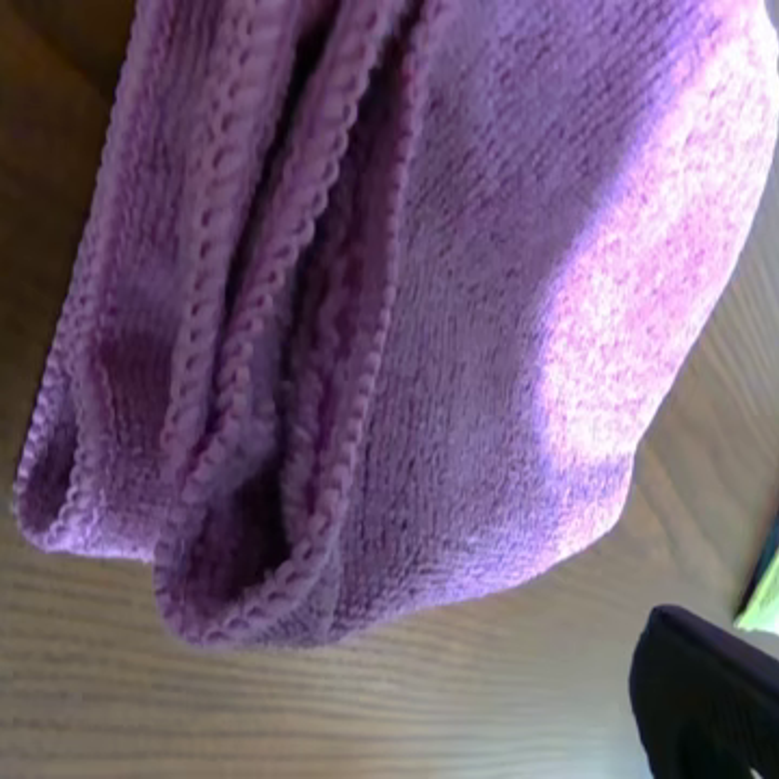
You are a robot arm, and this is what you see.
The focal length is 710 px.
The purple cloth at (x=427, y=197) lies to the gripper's right.
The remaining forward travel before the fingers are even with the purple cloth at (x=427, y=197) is 2 centimeters.
